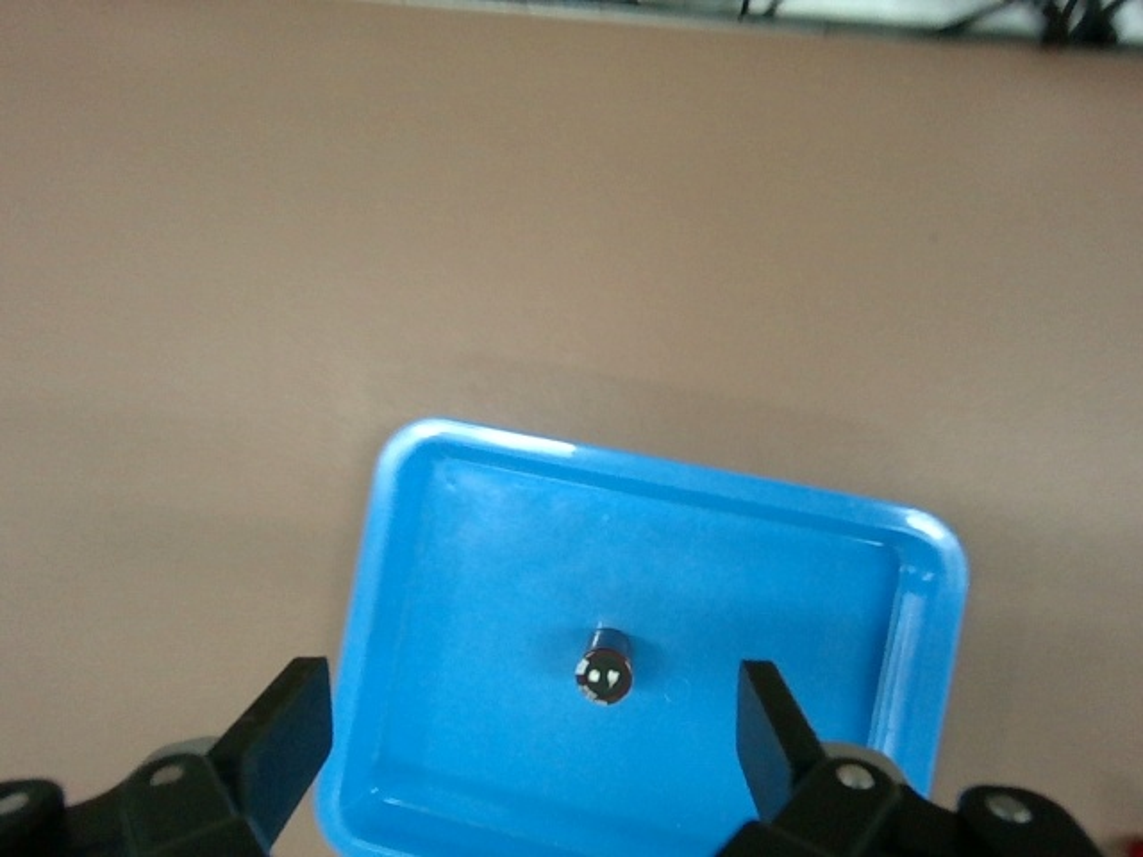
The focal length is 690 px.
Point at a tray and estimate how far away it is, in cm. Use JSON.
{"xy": [467, 572], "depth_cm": 42.4}
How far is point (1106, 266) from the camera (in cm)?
39.6
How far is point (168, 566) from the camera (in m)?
0.444
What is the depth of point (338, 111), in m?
0.443
